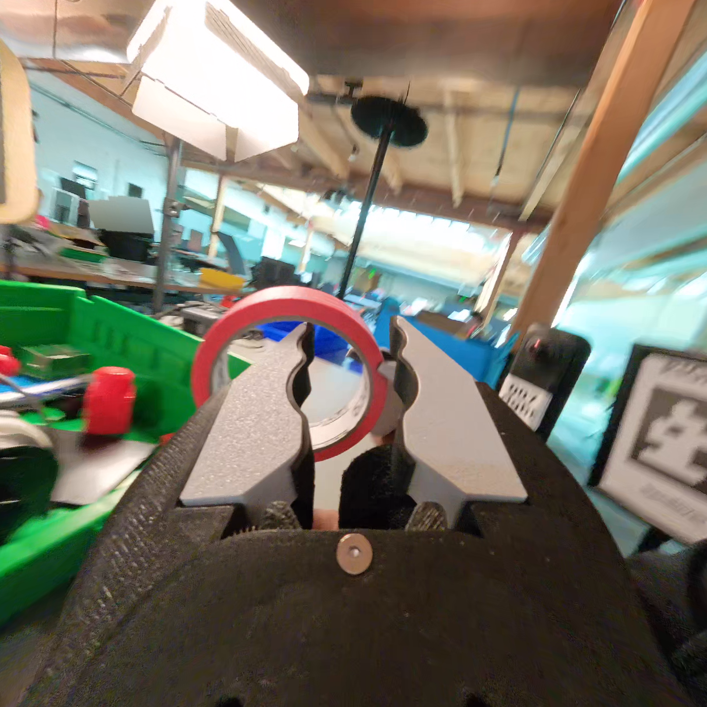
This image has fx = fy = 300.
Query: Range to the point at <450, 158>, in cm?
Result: 414.1 centimeters
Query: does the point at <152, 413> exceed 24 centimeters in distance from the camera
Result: yep
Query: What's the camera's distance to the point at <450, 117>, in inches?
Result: 129.2 inches
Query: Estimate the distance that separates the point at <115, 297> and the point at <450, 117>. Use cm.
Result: 370.4 centimeters
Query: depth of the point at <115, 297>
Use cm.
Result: 171.0 centimeters
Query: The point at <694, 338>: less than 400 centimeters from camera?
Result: yep
